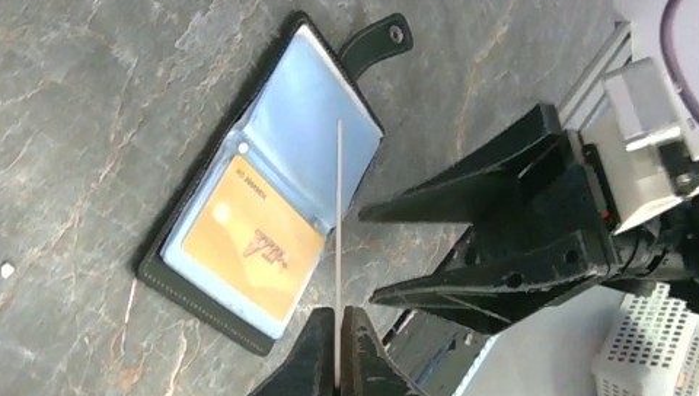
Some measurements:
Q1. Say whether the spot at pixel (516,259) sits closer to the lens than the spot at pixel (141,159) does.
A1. No.

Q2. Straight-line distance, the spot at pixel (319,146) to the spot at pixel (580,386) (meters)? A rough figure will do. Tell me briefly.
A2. distance from the spot at pixel (319,146) to the spot at pixel (580,386) is roughly 0.62 m

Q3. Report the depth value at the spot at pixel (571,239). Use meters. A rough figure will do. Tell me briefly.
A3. The camera sees the spot at pixel (571,239) at a depth of 0.30 m.

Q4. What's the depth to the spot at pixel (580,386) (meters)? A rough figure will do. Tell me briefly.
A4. Relative to the camera, the spot at pixel (580,386) sits at a depth of 0.81 m.

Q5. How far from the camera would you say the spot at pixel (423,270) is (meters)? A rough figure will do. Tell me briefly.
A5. The range from the camera to the spot at pixel (423,270) is 0.47 m.

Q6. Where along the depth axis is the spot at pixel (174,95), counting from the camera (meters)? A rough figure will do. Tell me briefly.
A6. In this image, the depth of the spot at pixel (174,95) is roughly 0.28 m.

